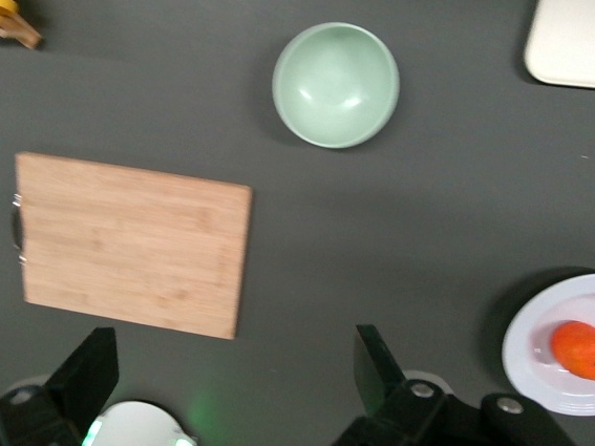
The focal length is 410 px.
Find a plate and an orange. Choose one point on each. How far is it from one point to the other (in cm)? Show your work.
Plate: pixel (537, 352), depth ~ 55.6 cm
Orange: pixel (576, 348), depth ~ 51.9 cm
Gap across the image ~ 3.0 cm
Depth gap = 55.6 - 51.9 = 3.7 cm
Total distance = sqrt(gap across the image**2 + depth gap**2) = sqrt(3.0**2 + 3.7**2) = 4.8 cm
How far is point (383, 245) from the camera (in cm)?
55.7
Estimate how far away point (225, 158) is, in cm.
54.7
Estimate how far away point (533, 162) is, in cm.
50.4
